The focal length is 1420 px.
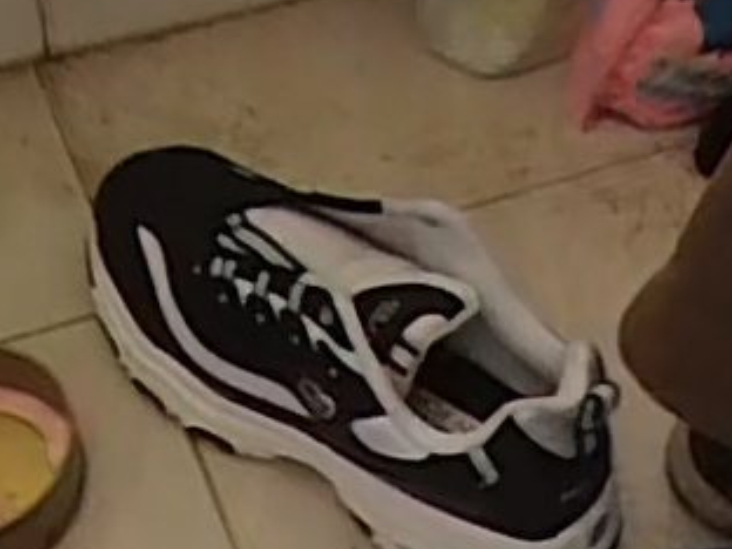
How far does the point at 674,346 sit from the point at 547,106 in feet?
0.954

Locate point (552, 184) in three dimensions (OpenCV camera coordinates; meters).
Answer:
(0.095, -0.046, 0.730)

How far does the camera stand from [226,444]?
62.1cm

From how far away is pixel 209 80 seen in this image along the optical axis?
0.750 m

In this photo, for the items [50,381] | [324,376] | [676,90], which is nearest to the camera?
[324,376]

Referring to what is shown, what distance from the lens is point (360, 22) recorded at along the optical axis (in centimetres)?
77.1

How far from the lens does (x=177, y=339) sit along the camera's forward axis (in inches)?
24.23

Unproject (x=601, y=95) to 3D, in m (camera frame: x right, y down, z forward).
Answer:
(0.124, -0.094, 0.749)

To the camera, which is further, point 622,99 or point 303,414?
point 622,99

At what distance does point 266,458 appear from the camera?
0.612 metres

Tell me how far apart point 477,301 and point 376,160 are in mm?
186

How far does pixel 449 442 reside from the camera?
53.4cm

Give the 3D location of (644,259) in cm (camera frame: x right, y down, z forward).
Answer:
(14.1, -0.8, 72.5)

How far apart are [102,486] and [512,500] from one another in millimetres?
185

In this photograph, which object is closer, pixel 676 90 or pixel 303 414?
pixel 303 414

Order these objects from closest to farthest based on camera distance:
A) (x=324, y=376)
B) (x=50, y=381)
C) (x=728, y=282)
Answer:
(x=728, y=282), (x=324, y=376), (x=50, y=381)

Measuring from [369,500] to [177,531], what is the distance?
8.8 cm

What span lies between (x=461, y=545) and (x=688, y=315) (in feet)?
0.465

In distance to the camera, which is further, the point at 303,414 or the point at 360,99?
the point at 360,99

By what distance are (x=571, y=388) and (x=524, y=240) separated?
204 mm

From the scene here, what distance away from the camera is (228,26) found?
758 mm

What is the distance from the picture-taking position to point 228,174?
25.07 inches

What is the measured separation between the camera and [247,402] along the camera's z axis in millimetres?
599
